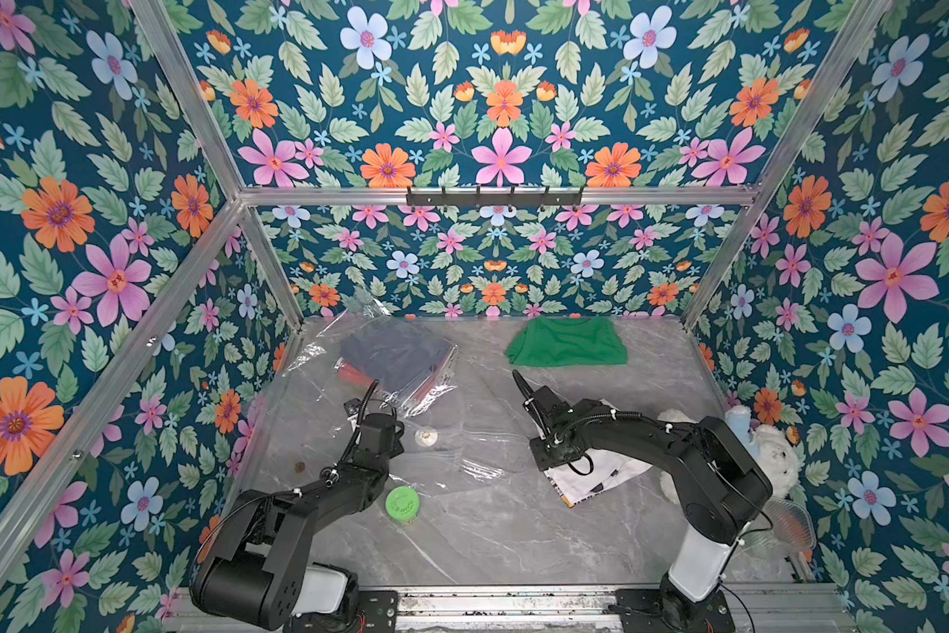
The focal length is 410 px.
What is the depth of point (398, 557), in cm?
82.1
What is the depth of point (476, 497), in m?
0.89
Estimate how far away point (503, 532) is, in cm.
84.9
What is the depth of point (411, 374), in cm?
99.0
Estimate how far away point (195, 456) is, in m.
0.85
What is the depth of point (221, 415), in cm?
92.2
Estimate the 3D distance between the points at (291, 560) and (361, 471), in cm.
25.7
